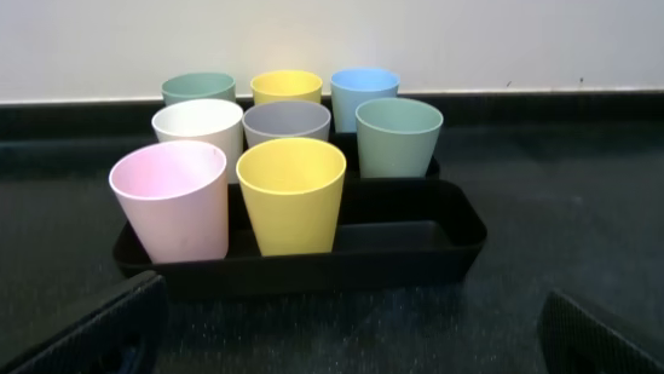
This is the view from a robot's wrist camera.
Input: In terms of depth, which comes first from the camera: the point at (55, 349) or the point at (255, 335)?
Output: point at (55, 349)
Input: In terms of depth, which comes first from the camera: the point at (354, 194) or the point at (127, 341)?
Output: point at (127, 341)
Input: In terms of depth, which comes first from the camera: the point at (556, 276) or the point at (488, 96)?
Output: point at (556, 276)
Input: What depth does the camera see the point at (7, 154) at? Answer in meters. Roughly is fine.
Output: 0.45
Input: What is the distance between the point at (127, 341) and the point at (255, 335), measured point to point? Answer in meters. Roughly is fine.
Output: 0.18
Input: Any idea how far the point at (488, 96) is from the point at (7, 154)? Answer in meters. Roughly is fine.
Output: 0.58
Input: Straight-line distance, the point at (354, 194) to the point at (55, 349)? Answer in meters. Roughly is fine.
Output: 0.28
